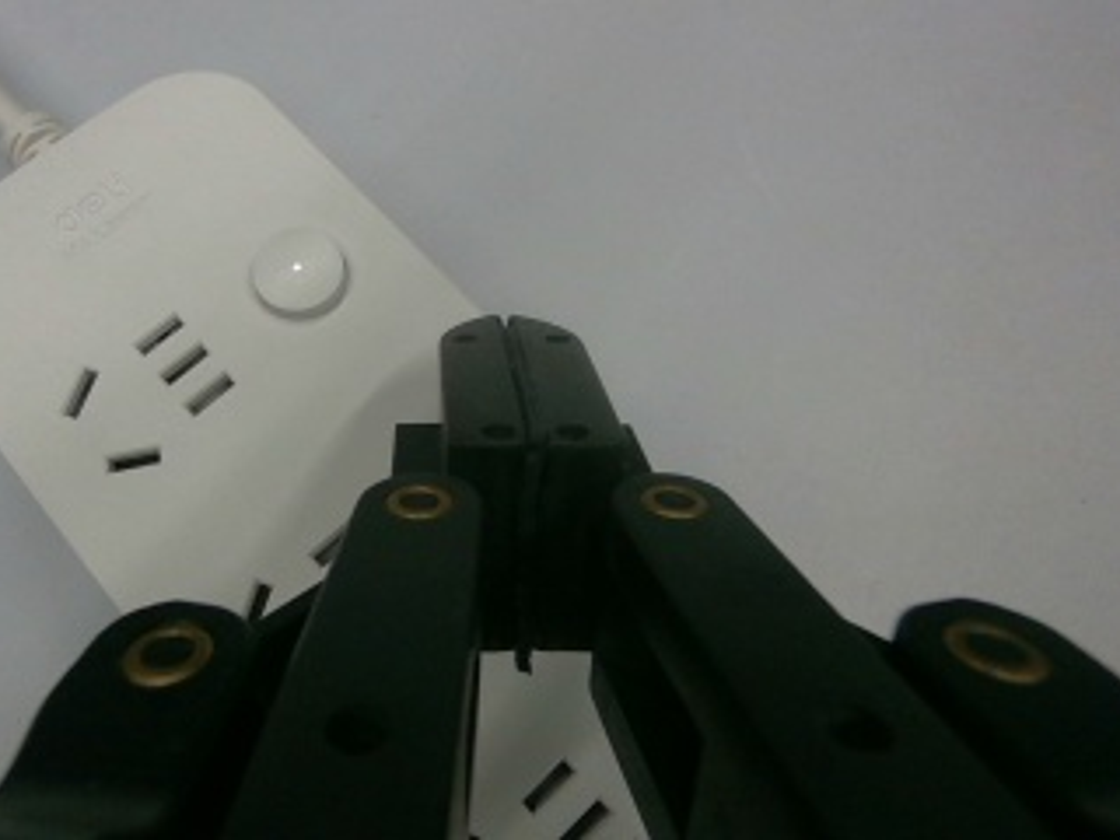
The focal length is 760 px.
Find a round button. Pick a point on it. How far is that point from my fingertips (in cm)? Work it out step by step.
Where the fingertips would meet: pixel (485, 387), depth ≈ 10.8 cm
Round button: pixel (299, 274), depth ≈ 11.5 cm
Forward = object depth - fingertip depth = 11.5 - 10.8 = 0.7 cm
Right of the fingertips ≈ -2.8 cm
Down from the fingertips ≈ -1.7 cm
Total distance = sqrt(forward^2 + right^2 + down^2) = sqrt(0.7^2 + (-2.8)^2 + (-1.7)^2) = 3.3 cm
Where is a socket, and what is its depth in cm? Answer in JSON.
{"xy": [141, 379], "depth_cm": 11.2}
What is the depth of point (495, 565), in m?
0.083
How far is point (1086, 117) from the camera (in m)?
0.162
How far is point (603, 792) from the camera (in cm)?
9.7
